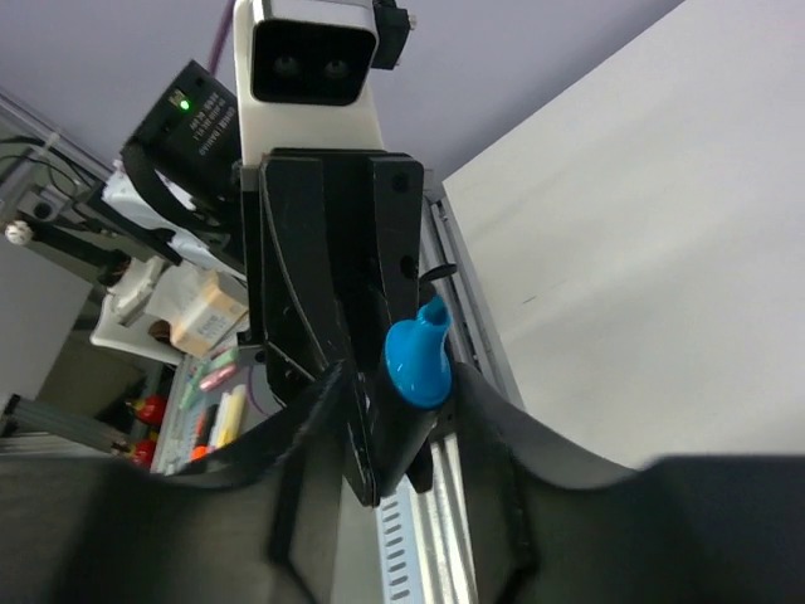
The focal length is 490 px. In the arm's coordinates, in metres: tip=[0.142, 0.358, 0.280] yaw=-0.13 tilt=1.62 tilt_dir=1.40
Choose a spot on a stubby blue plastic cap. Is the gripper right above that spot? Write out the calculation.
Stubby blue plastic cap: pixel (418, 365)
Where the gripper would land: (664, 572)
Error right in the picture ≈ 0.017 m, ignoring height (the point only appears left of the landing spot because of the viewpoint)
Error up in the picture ≈ -0.014 m, ignoring height (the point only appears above the landing spot because of the viewpoint)
Picture right, in the arm's axes = (cos(yaw), sin(yaw)) = (cos(-0.13), sin(-0.13)) = (0.992, -0.130)
Picture up, in the arm's axes = (-sin(yaw), cos(yaw)) = (0.130, 0.992)
Move = error right * picture right + error up * picture up = 0.017 * (0.992, -0.130) + (-0.014) * (0.130, 0.992) = (0.015, -0.016) m
New position = tip + move = (0.142, 0.358) + (0.015, -0.016) = (0.157, 0.342) m
Distance to move = sqrt(0.015^2 + (-0.016)^2) = 0.022 m
Lined up (within 0.02 m)? 0.022 >= 0.02, so no
